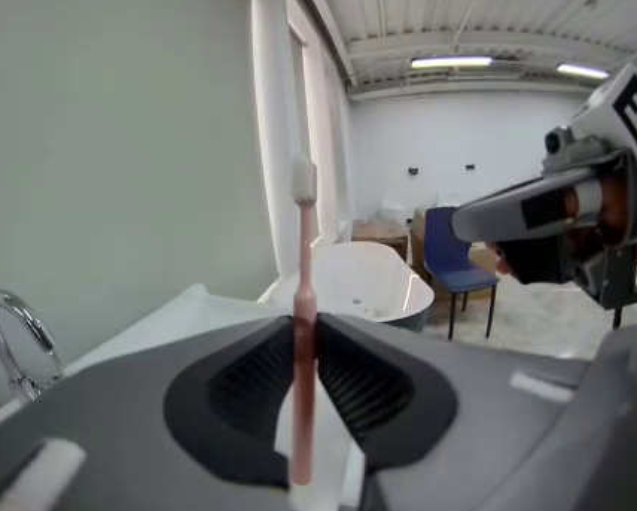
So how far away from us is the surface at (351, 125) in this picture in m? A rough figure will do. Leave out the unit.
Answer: 3.7
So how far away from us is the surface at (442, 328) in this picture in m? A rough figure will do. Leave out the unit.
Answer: 1.6
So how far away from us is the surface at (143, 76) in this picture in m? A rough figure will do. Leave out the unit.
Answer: 0.4
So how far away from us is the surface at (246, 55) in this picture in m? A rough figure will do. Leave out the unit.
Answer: 1.0
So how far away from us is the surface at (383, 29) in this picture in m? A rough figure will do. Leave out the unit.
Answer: 1.9
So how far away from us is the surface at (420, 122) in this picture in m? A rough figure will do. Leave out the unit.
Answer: 3.5
